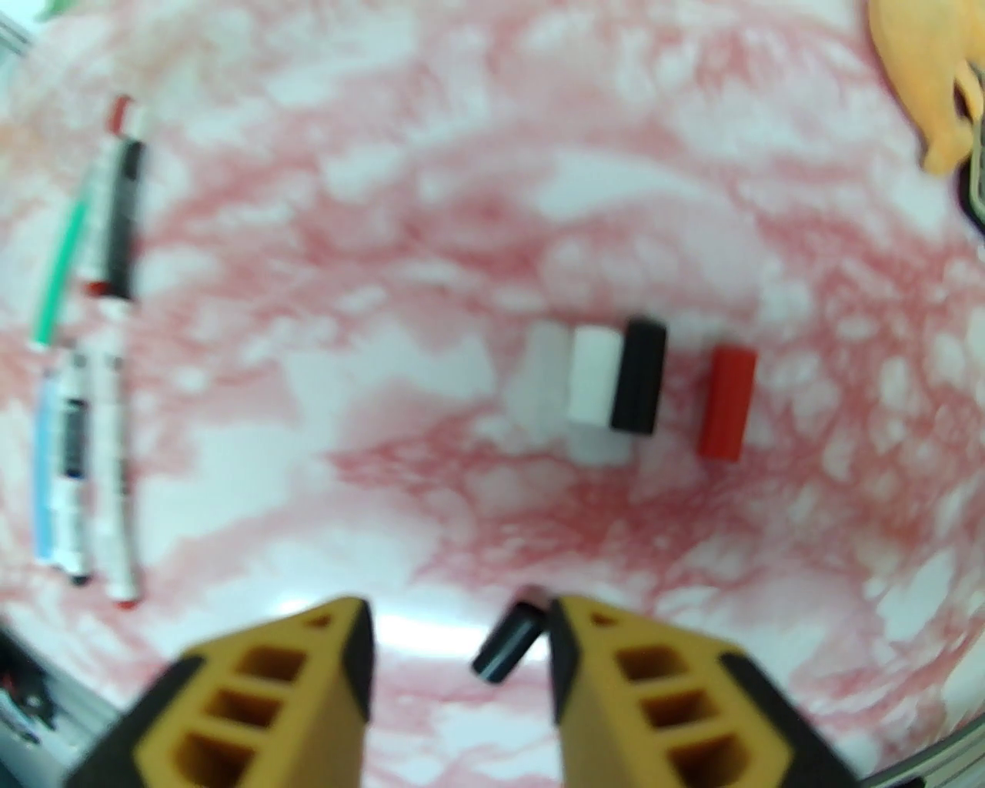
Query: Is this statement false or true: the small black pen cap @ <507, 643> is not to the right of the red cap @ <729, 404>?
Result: true
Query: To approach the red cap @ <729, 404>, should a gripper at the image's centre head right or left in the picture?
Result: right
